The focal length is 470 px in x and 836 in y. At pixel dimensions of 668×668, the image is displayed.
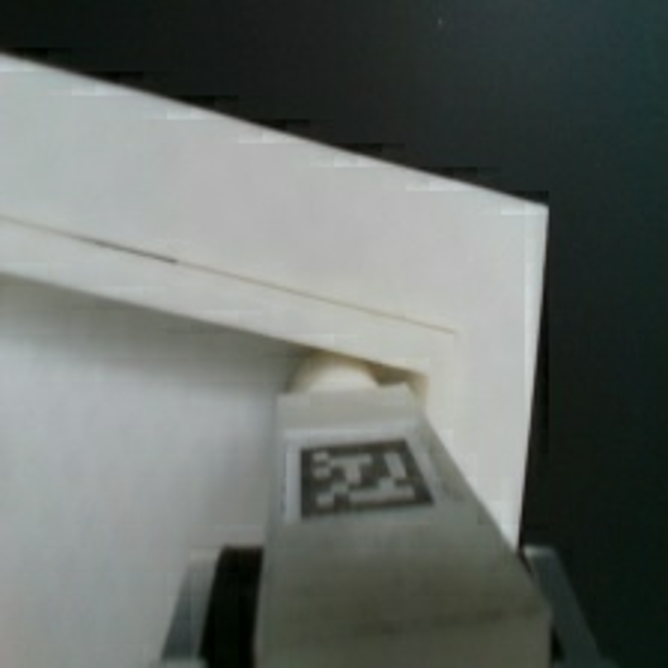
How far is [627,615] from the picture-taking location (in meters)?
0.16

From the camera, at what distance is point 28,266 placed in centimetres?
10.7

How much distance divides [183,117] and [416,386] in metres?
0.07

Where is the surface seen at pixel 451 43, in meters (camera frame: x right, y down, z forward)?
(0.033, -0.047, 0.140)

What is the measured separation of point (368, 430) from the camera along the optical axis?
86 mm

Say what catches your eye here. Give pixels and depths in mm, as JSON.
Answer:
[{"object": "panel", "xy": [150, 359], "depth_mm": 135}, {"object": "leg", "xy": [335, 374], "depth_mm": 117}]

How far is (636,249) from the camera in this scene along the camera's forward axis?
0.484 feet

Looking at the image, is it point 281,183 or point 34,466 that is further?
point 34,466

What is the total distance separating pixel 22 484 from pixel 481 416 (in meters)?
0.13

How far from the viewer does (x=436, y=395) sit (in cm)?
11.6

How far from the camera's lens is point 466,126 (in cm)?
14.1

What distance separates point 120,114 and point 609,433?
15.0cm

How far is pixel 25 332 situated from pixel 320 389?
0.09 m

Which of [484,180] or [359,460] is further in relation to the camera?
[484,180]

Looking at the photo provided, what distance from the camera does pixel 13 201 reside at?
0.348 ft

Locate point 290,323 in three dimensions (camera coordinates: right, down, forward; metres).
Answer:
(-0.011, -0.001, 0.112)

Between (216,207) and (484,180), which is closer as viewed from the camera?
(216,207)

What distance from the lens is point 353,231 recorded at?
112 mm
